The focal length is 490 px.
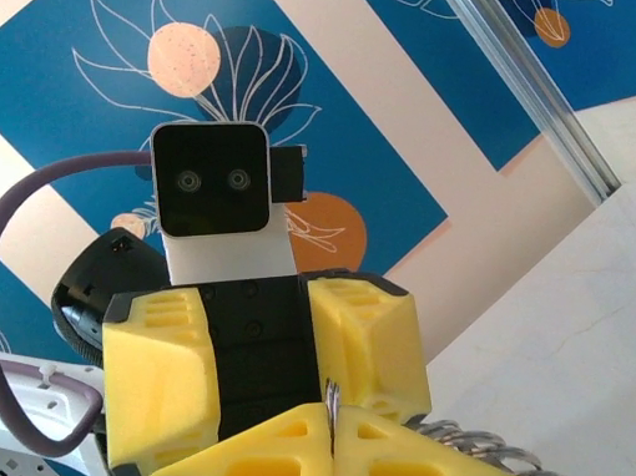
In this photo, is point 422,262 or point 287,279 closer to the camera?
point 287,279

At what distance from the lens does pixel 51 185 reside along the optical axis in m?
0.69

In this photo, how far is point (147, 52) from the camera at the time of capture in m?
0.70

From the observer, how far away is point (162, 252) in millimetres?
719

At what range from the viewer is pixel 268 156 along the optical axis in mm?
191

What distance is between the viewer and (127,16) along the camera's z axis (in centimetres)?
69.4

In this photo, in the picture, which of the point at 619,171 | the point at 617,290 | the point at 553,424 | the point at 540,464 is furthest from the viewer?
the point at 619,171

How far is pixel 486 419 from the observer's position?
53.6 cm

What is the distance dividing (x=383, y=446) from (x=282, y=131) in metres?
0.69

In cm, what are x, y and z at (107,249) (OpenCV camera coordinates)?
(-10.7, 0.6, 25.2)

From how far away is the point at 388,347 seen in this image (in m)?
0.12

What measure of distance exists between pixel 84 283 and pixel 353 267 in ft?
1.79

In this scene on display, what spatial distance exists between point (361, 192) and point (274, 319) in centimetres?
58.7

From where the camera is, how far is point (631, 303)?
20.62 inches

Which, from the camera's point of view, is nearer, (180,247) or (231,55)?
(180,247)

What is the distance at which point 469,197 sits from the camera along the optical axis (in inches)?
30.75

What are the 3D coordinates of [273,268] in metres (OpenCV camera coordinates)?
(-0.018, 0.012, 0.196)

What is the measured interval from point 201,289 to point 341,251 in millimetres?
583

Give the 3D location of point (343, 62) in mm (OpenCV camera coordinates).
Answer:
(38, -261, 739)

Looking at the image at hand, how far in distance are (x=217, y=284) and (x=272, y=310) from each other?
0.02 metres

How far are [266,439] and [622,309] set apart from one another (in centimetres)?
56.9

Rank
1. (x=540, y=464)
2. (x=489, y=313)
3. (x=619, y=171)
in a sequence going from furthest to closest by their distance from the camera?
(x=619, y=171) → (x=489, y=313) → (x=540, y=464)

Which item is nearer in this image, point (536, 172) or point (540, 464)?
point (540, 464)
